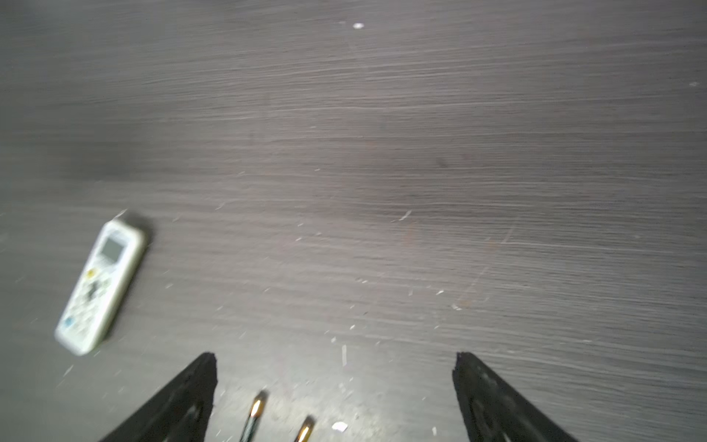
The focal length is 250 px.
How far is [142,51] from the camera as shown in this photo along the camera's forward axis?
0.339 meters

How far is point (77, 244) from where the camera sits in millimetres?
314

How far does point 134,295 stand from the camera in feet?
0.944

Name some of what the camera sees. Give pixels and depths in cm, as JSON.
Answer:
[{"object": "batteries", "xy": [254, 413], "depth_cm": 23.7}]

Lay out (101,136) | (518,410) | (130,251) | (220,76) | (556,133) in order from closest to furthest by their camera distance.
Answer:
(518,410), (556,133), (130,251), (220,76), (101,136)

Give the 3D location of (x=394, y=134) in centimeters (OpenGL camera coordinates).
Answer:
(5.8, 8.6, -25.5)

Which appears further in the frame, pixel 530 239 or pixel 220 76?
pixel 220 76

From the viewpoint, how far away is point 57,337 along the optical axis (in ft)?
0.988

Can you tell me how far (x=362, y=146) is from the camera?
0.260 m

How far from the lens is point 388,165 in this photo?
9.91 inches

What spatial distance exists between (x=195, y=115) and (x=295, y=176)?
0.155m

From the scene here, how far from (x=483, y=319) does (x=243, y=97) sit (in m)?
0.335

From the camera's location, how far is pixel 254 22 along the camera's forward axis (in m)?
0.310

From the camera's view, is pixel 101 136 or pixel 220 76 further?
pixel 101 136

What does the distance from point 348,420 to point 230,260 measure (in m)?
0.186

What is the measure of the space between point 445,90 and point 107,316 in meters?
0.428

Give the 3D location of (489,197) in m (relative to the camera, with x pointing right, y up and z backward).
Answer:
(0.140, 0.023, -0.229)

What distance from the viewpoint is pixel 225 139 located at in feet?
0.961
